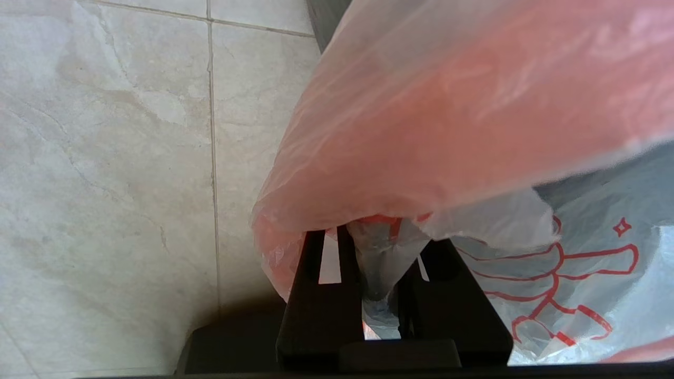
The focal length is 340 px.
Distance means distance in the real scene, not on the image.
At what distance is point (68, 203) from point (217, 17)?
281 mm

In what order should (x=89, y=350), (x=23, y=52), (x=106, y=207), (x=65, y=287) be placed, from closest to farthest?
1. (x=23, y=52)
2. (x=106, y=207)
3. (x=65, y=287)
4. (x=89, y=350)

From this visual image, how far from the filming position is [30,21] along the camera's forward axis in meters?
0.285

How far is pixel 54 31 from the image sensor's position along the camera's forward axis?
0.956 ft

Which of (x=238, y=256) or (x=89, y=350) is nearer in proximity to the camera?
(x=238, y=256)

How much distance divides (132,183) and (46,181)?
0.288ft

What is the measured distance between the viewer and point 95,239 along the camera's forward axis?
0.428 m

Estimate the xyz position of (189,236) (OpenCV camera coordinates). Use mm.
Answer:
(-194, 54, 446)

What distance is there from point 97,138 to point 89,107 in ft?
0.111

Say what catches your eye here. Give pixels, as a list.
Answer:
- new bag (580, 295)

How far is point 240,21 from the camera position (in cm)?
30.6

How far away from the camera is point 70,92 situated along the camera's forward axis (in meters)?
0.323

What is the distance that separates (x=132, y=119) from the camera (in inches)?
13.61

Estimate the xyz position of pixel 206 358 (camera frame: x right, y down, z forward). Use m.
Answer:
(-0.174, 0.217, 0.451)

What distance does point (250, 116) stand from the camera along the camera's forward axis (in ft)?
1.182

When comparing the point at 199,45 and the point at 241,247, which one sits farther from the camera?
the point at 241,247

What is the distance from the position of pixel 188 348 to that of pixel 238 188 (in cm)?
25.4

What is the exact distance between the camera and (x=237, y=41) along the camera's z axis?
0.315m
